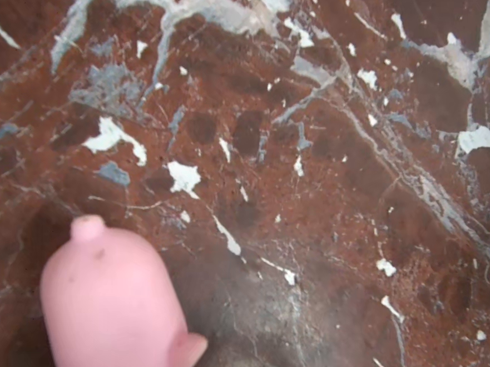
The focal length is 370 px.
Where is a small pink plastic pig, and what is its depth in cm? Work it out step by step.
Position in the image: (126, 350)
Edges: (47, 330), (183, 314)
Apparent size = sqrt((183 - 47)**2 + (330 - 314)**2) = 137 px
Physical size ~ 3.0 cm
Depth = focal length * physical size / apparent size = 370 * 3.0 / 137 = 8.1 cm
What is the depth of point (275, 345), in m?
0.122
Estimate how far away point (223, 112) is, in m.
0.121
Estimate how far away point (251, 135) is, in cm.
12.4
